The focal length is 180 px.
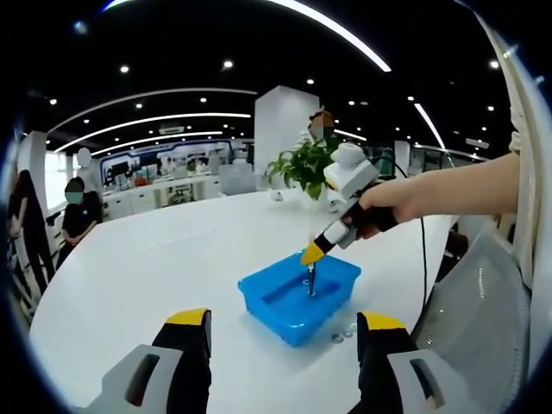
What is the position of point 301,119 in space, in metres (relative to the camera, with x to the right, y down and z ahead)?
(0.256, -1.811, 2.788)

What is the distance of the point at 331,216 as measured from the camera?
0.73m

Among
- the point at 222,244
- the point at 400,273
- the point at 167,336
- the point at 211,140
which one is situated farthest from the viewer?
the point at 211,140

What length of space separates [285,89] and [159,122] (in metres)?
3.62

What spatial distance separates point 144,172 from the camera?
3585 mm

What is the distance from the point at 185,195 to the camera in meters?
4.04

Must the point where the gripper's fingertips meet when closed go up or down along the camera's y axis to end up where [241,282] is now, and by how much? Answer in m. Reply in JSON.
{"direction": "down", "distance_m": 0.027}

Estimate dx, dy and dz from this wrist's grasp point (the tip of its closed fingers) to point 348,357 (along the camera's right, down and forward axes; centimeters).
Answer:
(7.6, 11.4, 6.4)

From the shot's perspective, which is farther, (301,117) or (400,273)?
(301,117)

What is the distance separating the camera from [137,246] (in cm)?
44.6

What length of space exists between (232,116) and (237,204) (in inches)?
174.56

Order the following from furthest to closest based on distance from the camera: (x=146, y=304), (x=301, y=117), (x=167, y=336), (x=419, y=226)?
(x=301, y=117)
(x=419, y=226)
(x=146, y=304)
(x=167, y=336)

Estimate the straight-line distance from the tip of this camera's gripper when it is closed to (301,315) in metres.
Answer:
0.16

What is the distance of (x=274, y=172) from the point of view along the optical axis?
77.9cm

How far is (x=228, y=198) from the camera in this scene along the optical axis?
107.4 cm

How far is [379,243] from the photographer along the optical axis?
19.49 inches

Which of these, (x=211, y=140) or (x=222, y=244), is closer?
(x=222, y=244)

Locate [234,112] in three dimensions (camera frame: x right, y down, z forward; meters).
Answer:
(-1.386, -2.936, 4.019)

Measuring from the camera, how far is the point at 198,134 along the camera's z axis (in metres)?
4.46

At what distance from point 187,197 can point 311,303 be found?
181.78 inches

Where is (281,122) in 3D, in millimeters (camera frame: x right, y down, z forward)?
(-83, -1656, 2638)

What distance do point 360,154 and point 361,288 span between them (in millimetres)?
241

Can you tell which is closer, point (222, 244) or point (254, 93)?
point (222, 244)

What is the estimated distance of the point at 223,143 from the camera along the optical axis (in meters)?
4.83

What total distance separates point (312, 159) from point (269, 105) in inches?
110.59

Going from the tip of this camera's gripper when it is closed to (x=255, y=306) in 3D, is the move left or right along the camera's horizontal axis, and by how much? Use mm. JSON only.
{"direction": "left", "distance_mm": 46}

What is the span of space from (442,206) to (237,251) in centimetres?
44.8
